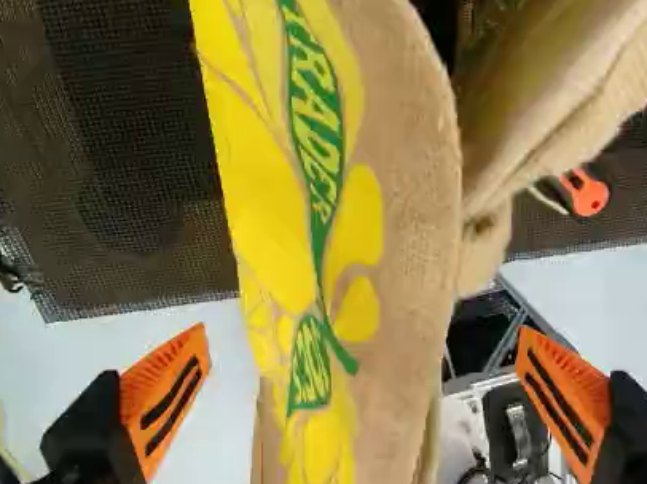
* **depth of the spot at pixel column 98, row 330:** 124.0cm.
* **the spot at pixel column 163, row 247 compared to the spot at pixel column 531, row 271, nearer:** The spot at pixel column 163, row 247.
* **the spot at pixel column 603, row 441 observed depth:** 10.5cm.
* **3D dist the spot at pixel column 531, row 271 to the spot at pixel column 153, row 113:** 117.1cm.
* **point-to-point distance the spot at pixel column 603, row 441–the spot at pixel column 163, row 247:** 39.9cm.
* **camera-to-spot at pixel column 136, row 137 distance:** 36.8cm.
